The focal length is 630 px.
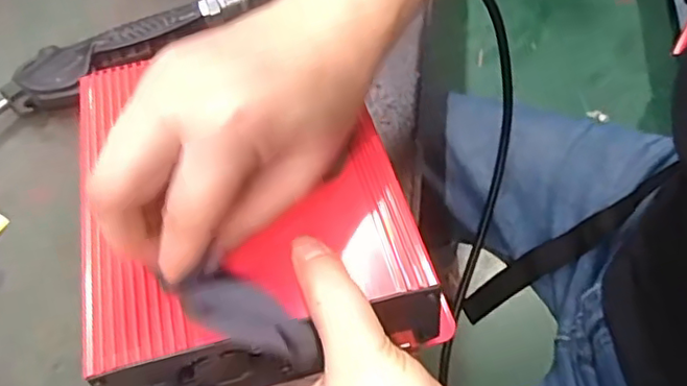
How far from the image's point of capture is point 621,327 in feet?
1.304

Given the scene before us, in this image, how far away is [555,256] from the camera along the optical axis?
53.1cm

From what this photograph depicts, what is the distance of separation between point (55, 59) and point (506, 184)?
39.2 cm

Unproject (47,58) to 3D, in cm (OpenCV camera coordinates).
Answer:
(-19.4, -8.8, 39.7)

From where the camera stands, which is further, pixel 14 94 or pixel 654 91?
pixel 654 91

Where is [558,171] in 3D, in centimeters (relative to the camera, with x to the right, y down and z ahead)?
(18.6, -2.0, 56.3)

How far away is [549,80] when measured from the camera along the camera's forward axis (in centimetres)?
131.3

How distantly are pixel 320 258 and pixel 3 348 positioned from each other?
188 mm

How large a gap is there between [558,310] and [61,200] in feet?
1.285

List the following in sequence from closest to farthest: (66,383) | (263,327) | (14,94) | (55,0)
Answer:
(263,327) < (66,383) < (14,94) < (55,0)

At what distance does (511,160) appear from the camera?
0.580m

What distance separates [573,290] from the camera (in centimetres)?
52.3

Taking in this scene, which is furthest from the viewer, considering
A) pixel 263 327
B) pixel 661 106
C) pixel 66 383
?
pixel 661 106

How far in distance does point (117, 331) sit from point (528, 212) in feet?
1.357

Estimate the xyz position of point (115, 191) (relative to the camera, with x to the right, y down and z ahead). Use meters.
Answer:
(-0.078, -0.001, 0.211)

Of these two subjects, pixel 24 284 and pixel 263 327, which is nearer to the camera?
pixel 263 327

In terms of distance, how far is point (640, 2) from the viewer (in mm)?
1301

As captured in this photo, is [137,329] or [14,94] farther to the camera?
[14,94]

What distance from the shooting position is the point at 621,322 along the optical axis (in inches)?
15.68

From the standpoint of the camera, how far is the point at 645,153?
546 mm

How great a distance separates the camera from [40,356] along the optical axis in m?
0.317

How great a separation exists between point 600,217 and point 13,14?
471 mm

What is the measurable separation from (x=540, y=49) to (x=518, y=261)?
847 mm
